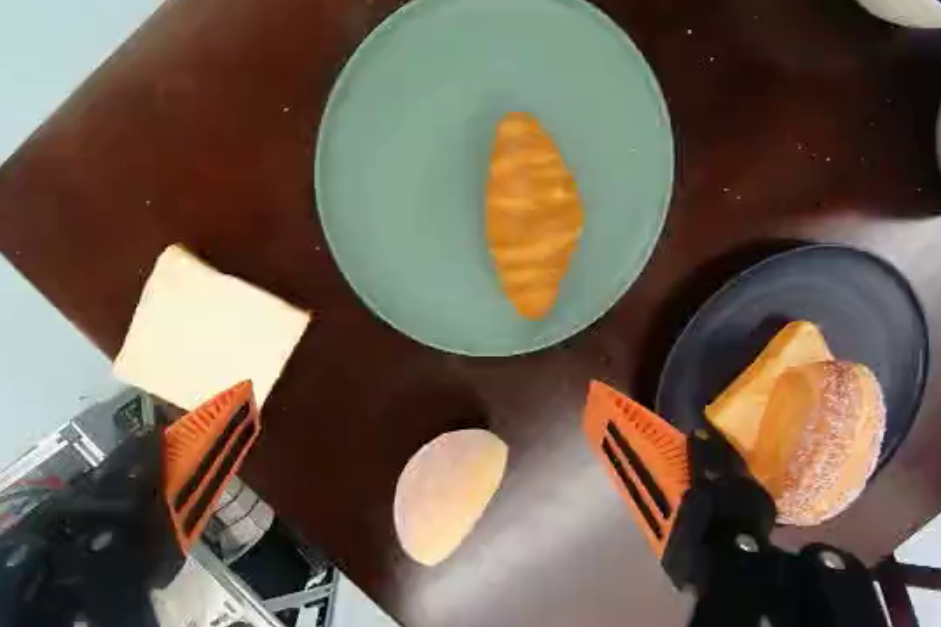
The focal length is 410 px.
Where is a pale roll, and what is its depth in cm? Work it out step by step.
Location: (449, 493)
Edges: (403, 551), (483, 430)
Size in the image = √((483 - 403)² + (551 - 430)²) = 145 px
Actual size ≈ 11.1 cm
Depth = focal length × actual size / size in the image = 410 × 11.1 / 145 = 31.4 cm
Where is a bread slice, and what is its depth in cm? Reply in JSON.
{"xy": [206, 332], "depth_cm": 30.2}
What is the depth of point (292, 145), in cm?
29.9
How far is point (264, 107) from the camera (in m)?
0.293
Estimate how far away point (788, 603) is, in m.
0.100
